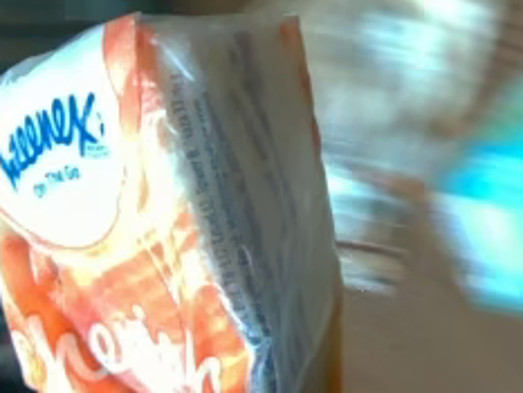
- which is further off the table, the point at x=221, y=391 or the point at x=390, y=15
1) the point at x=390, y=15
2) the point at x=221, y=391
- 2)
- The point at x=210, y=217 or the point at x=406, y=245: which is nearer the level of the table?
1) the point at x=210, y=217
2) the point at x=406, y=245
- 2)
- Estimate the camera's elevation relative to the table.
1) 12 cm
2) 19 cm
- 2)
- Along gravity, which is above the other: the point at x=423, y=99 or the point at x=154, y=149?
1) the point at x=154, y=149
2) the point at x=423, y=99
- 1)
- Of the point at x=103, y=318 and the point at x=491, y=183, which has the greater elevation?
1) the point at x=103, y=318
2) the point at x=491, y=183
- 1)
